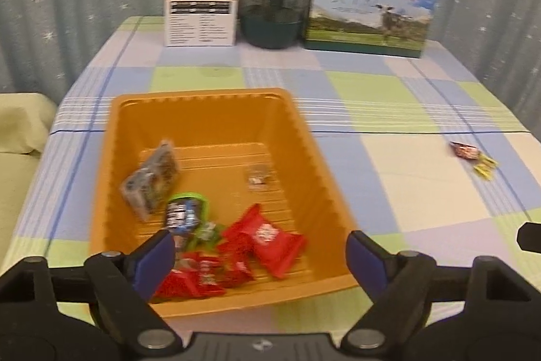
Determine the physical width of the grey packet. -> around 4.2 centimeters
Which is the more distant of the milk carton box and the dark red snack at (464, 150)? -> the milk carton box
